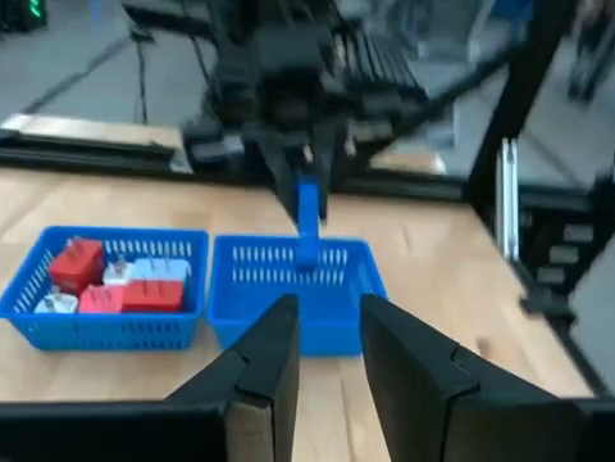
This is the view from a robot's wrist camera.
(1) In terms of distance to the camera, which is greater: the surface at x=352, y=353 or the surface at x=609, y=309?
Solution: The surface at x=609, y=309.
(2) please estimate depth for the surface at x=87, y=134
Solution: 0.630 meters.
(3) In this photo, does the surface at x=176, y=194 lie less than 0.3 meters from the point the shot was taken from? Yes or no?
Solution: No.
